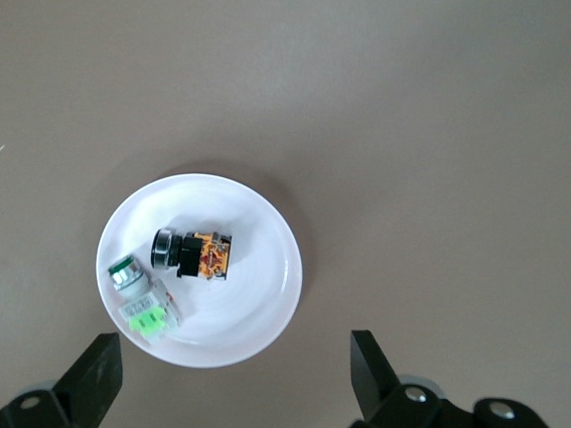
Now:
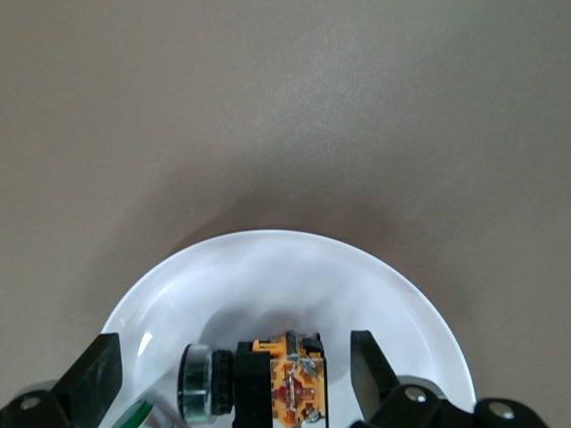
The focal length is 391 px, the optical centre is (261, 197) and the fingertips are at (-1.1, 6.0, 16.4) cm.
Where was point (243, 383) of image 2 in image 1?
[186, 251]
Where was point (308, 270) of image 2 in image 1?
[231, 201]
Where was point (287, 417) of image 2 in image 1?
[206, 271]
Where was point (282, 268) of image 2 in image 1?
[217, 198]
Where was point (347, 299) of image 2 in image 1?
[250, 221]
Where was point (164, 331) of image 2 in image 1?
[146, 221]
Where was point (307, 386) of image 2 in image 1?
[219, 257]
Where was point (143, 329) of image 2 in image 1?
[133, 219]
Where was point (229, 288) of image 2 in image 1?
[186, 203]
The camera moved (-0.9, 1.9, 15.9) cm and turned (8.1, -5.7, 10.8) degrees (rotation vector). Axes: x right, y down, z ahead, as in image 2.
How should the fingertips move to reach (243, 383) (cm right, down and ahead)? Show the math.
Match in image 1: (186, 251)
Lens distortion: small
With the camera's turn undone = (186, 251) rotated by (-8.1, 5.7, -10.8) degrees = (241, 317)
Shift in y = 317 - 383 = -66 px
Pixels from centre = 317 - 197 = 120 px
Depth = (focal length * move down - pixels from centre * move ahead) / shift = (391 * 1.9 - 120 * 15.9) / (-66) = (742.9 - 1908) / (-66) = -1165.1 / (-66) = 17.7 cm
Right of the camera = (x - centre x) * depth / focal length = (243 - 261) * 17.7 / 391 = -0.8 cm
Down from the camera = (y - centre y) * depth / focal length = (383 - 197) * 17.7 / 391 = 8.4 cm
From the fingertips = (right, down, depth) - fingertips = (-0.8, 8.4, 17.7) - (-1.1, 6.0, 16.4) = (0.3, 2.4, 1.3) cm
Is that point where the fingertips would close? no
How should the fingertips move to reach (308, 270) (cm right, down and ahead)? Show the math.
Match in image 1: (231, 201)
Lens distortion: small
With the camera's turn undone = (231, 201) rotated by (-8.1, 5.7, -10.8) degrees = (276, 258)
Shift in x = 276 - 308 = -32 px
Pixels from centre = 276 - 261 = 15 px
Depth = (focal length * move right - pixels from centre * move ahead) / shift = (391 * (-0.9) - 15 * 15.9) / (-32) = (-351.9 - 238.5) / (-32) = -590.4 / (-32) = 18.4 cm
Right of the camera = (x - centre x) * depth / focal length = (308 - 261) * 18.4 / 391 = 2.2 cm
Down from the camera = (y - centre y) * depth / focal length = (270 - 197) * 18.4 / 391 = 3.4 cm
From the fingertips = (right, down, depth) - fingertips = (2.2, 3.4, 18.4) - (-1.1, 6.0, 16.4) = (3.3, -2.6, 2.0) cm
Is that point where the fingertips would close? no
